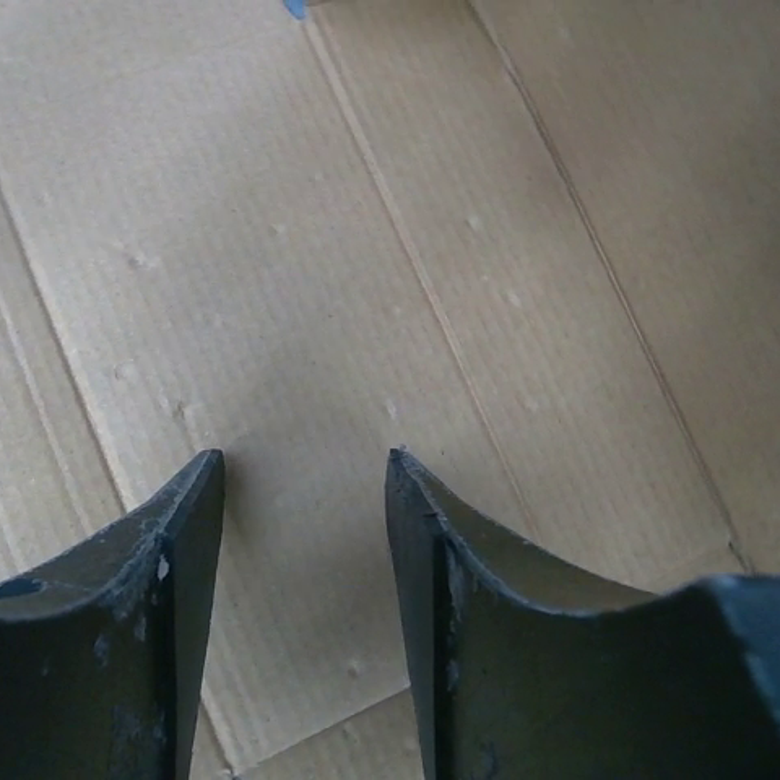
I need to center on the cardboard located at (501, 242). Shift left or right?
right
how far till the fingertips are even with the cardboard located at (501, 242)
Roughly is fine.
Around 57 millimetres forward.
